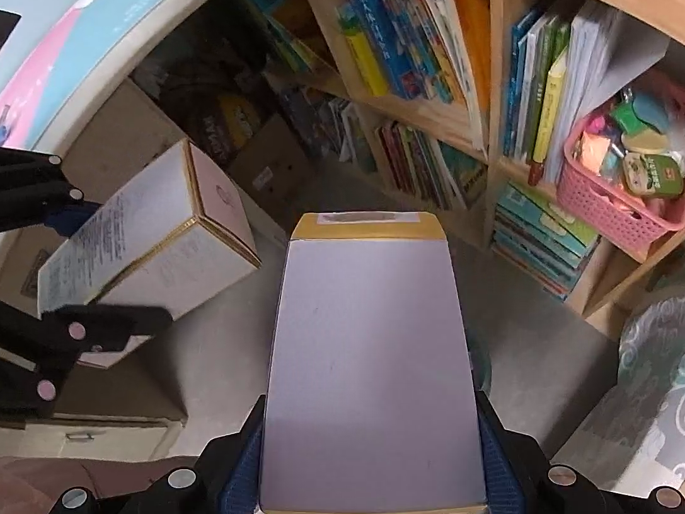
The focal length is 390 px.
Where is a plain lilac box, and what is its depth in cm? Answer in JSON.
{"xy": [373, 381], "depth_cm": 10.7}
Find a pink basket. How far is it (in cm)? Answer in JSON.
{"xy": [631, 167], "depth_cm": 39.9}
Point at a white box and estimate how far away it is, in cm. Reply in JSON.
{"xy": [146, 243], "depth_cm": 12.2}
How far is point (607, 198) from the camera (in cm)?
42.1
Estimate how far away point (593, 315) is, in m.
0.817
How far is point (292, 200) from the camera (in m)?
1.031
